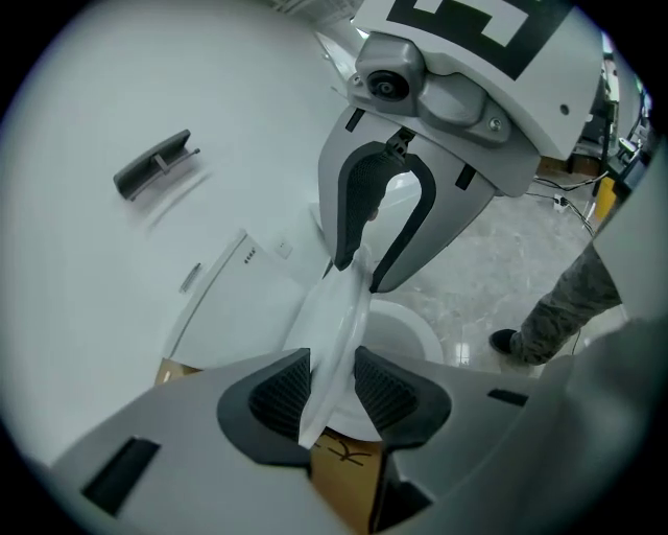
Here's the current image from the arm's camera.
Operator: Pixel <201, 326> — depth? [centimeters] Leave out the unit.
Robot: 27.9
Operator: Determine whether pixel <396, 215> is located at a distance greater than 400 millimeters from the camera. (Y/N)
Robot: Y
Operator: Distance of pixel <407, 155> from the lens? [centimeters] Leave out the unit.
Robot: 6.6
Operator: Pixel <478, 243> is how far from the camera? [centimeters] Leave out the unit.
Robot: 76.7
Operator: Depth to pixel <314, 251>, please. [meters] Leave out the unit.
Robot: 0.999
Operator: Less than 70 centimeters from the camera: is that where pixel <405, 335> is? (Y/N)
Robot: Y
